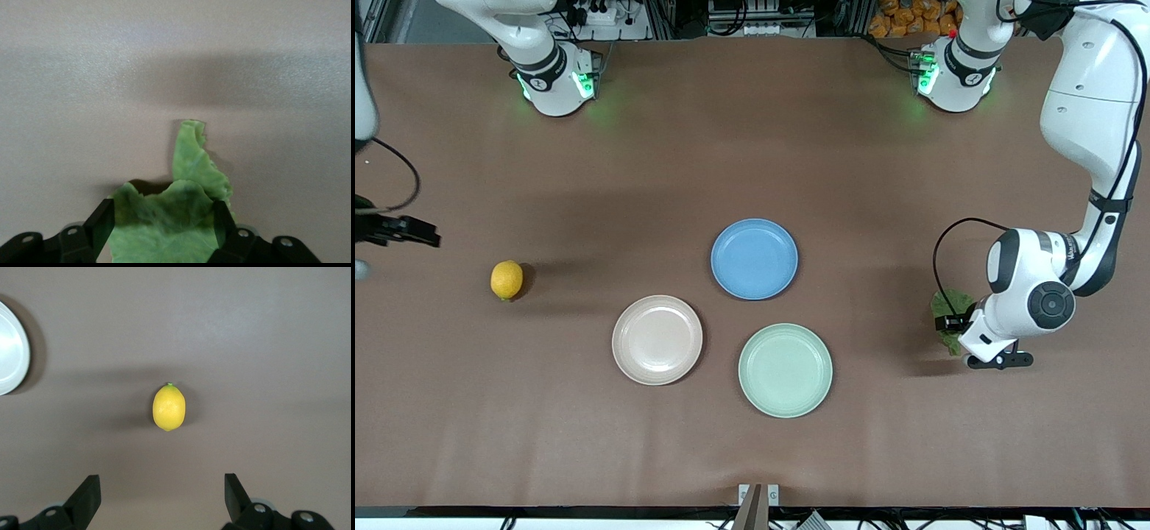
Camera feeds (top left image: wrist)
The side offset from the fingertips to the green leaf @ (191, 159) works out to 1.9 centimetres to the right.
